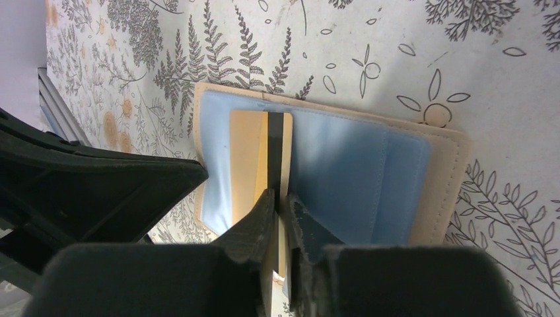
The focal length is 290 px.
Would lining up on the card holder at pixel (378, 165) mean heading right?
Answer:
Yep
